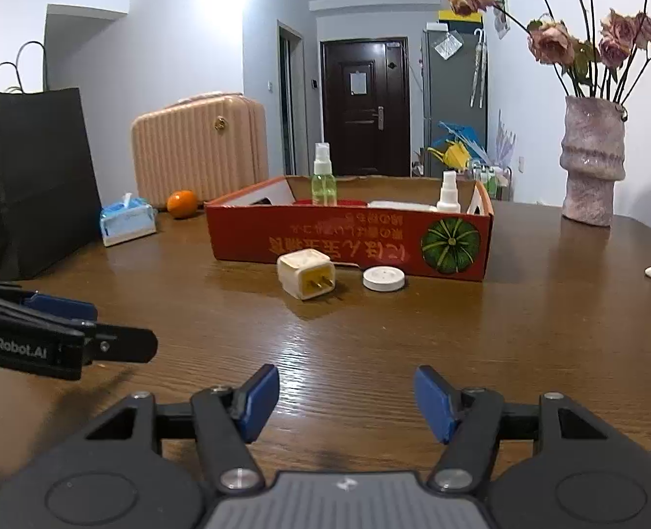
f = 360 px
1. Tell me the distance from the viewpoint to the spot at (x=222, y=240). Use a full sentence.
In this image, the depth of the spot at (x=222, y=240) is roughly 42.6 cm.
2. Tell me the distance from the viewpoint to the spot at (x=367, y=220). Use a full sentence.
In this image, the depth of the spot at (x=367, y=220) is roughly 35.3 cm.
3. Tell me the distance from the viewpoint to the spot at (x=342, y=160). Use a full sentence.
In this image, the depth of the spot at (x=342, y=160) is roughly 483.6 cm.
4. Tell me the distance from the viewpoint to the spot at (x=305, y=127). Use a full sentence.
In this image, the depth of the spot at (x=305, y=127) is roughly 418.9 cm.
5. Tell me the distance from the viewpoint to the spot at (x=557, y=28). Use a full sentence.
In this image, the depth of the spot at (x=557, y=28) is roughly 35.1 cm.
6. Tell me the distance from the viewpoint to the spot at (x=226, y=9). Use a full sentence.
In this image, the depth of the spot at (x=226, y=9) is roughly 241.4 cm.
